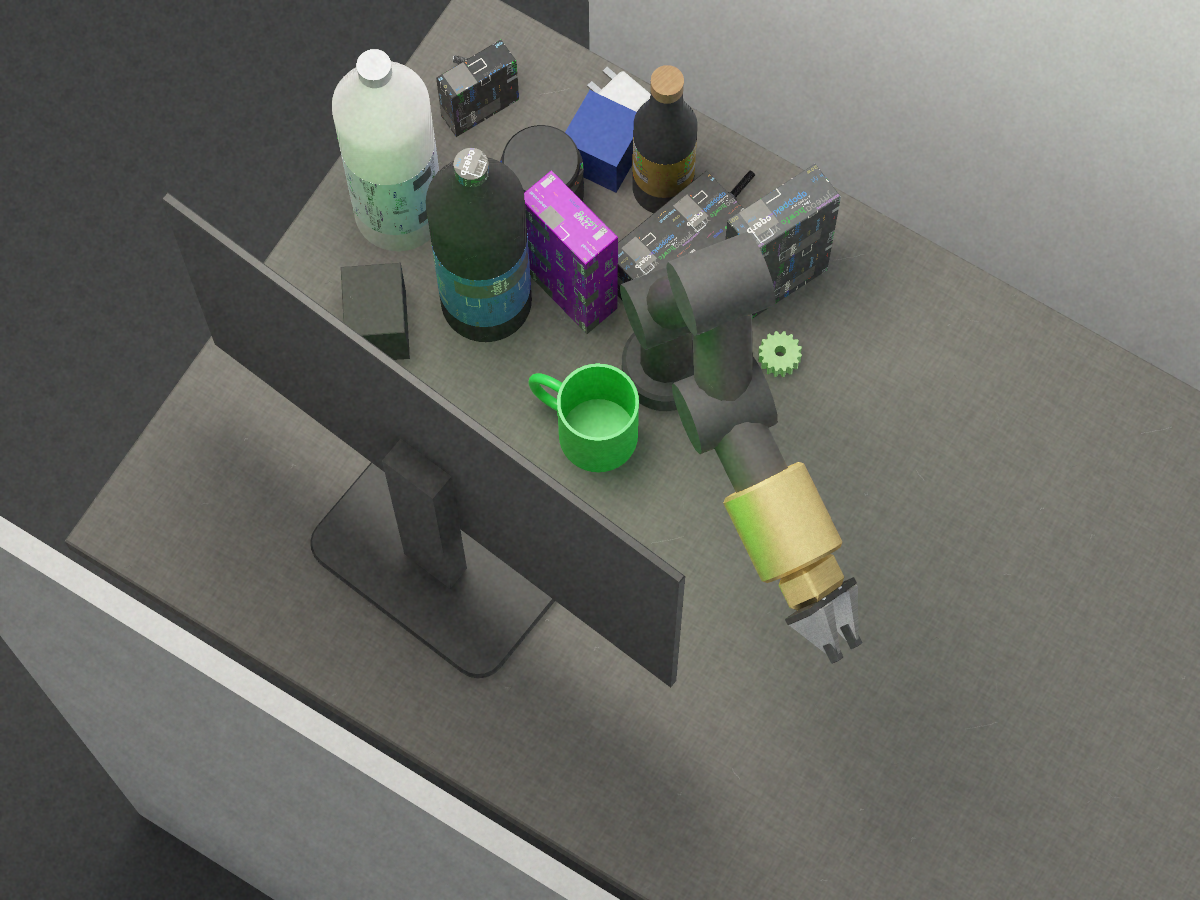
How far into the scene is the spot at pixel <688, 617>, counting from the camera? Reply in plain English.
I'd say 2.61 m.
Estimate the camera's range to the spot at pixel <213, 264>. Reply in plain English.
It's 2.32 m away.
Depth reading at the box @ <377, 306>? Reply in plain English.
2.64 m from the camera.
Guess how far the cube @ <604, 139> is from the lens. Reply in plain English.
2.70 m or so.
